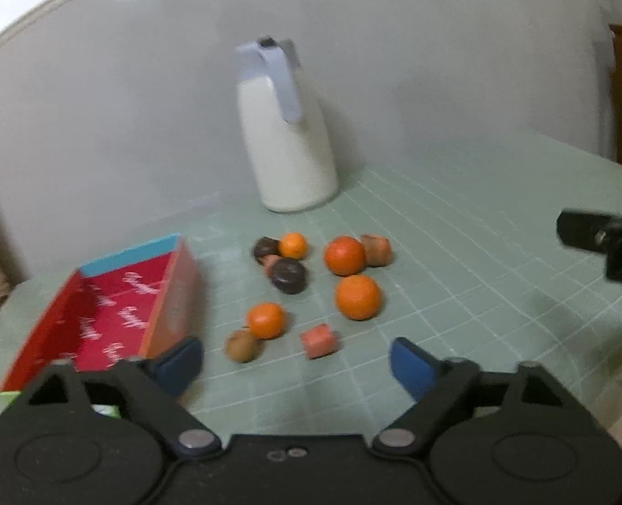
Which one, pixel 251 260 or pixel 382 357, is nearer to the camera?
pixel 382 357

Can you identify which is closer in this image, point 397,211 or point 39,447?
point 39,447

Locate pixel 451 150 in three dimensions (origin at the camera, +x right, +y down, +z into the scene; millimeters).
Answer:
(289, -209, 635)

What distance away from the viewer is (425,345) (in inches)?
9.27

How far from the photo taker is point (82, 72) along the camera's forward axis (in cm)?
45.8

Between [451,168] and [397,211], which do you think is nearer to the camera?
[397,211]

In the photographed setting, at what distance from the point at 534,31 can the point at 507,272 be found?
2.473 ft

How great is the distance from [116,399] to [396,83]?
0.673 m

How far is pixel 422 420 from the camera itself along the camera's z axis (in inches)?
2.56

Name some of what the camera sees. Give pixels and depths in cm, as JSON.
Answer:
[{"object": "brown round fruit", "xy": [242, 346], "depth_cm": 25.3}, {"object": "table", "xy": [465, 243], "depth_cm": 34.0}, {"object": "pink-red chunk", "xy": [318, 341], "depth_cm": 24.1}, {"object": "small orange", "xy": [265, 320], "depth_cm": 27.0}, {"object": "white jug", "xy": [287, 152], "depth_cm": 46.1}, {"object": "box", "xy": [123, 311], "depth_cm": 36.2}]

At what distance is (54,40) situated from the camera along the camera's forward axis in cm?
41.0

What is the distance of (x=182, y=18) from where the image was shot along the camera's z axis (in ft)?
1.527

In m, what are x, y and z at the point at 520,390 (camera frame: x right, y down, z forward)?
(0.057, 0.037, 0.073)

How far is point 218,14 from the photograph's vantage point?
47.6cm

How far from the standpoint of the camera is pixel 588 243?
4.56 inches

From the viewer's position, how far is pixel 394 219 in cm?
42.6

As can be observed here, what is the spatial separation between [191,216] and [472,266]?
0.506 meters

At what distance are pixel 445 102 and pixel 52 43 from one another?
0.810m
